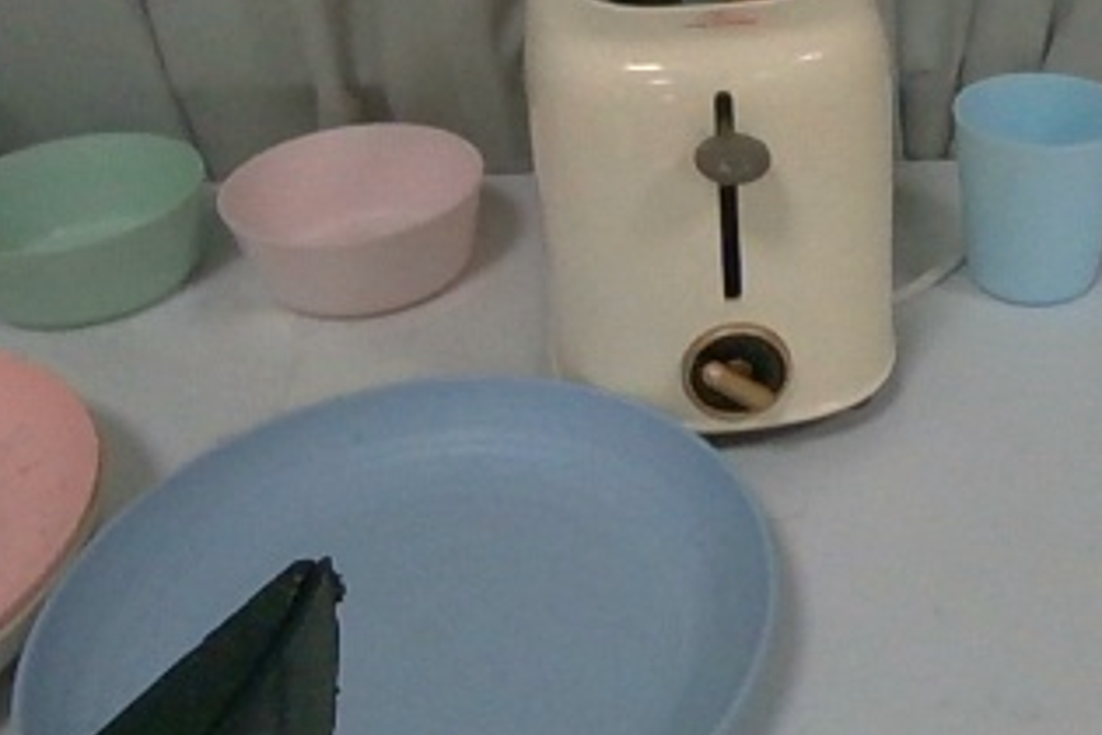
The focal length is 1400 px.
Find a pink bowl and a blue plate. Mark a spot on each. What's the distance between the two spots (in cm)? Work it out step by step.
Pink bowl: pixel (344, 194), depth ≈ 68.0 cm
Blue plate: pixel (554, 561), depth ≈ 47.6 cm
Difference across the image ≈ 18.7 cm
Depth difference = 68.0 − 47.6 = 20.4 cm
Distance = √(difference across the image² + depth difference²) = √(18.7² + 20.4²) = 27.7 cm
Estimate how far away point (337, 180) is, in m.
0.678
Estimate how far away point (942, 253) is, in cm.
65.3
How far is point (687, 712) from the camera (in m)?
0.409
